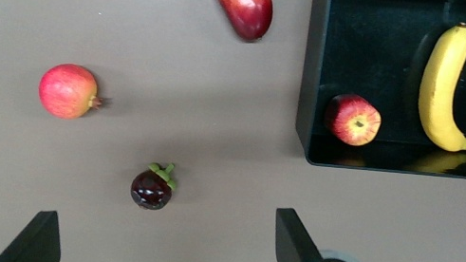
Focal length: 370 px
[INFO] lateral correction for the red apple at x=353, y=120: Right: 23 cm
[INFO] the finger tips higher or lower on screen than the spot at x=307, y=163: Lower
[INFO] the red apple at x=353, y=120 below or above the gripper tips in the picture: Above
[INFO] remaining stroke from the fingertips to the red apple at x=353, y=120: 33 cm
